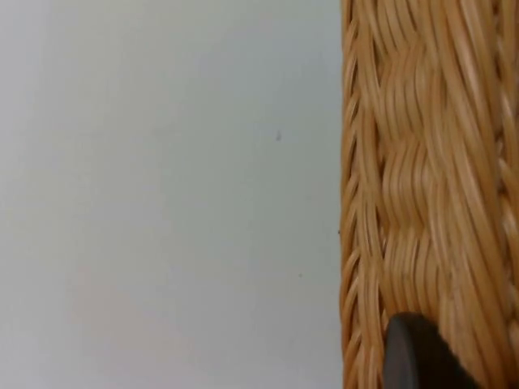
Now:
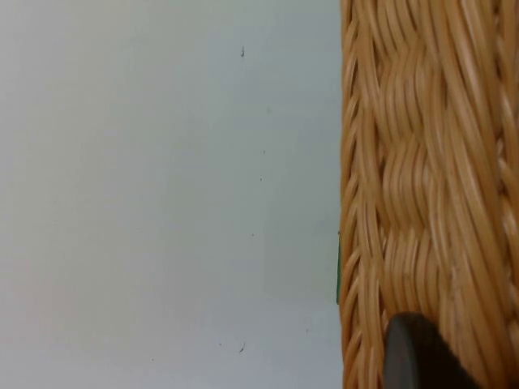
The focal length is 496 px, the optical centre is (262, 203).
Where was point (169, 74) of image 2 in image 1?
[198, 161]
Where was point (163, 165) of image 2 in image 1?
[187, 264]
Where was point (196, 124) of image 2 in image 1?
[227, 215]
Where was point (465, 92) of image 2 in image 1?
moved
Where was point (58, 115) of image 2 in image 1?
[72, 214]
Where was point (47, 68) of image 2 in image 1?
[62, 162]
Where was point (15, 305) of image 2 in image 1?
out of view
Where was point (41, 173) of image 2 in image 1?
[49, 282]
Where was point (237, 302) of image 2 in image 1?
out of view
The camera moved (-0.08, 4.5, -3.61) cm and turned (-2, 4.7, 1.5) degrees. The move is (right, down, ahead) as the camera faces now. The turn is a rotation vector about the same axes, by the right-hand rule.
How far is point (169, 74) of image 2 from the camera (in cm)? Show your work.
Same point in image 1: (198, 161)
Lens distortion: small
Without the rotation = (198, 161) rotated by (2, -4.7, -1.5) degrees = (154, 145)
Parallax in y = 145 − 74 = 71 px
Pixels from centre = 145 − 203 = -58 px
Depth = (focal length × move down − pixels from centre × move ahead) / parallax = (496 × 4.5 − (-58) × (-3.61)) / 71 = (2232 − 209.38) / 71 = 2022.62 / 71 = 28.5 cm
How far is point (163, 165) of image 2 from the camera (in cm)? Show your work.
Same point in image 1: (187, 264)
Lens distortion: small
Without the rotation = (187, 264) rotated by (2, -4.7, -1.5) degrees = (147, 250)
Parallax in y = 250 − 165 = 85 px
Pixels from centre = 250 − 203 = 47 px
Depth = (focal length × move down − pixels from centre × move ahead) / parallax = (496 × 4.5 − 47 × (-3.61)) / 85 = (2232 − (-169.67)) / 85 = 2401.67 / 85 = 28.3 cm
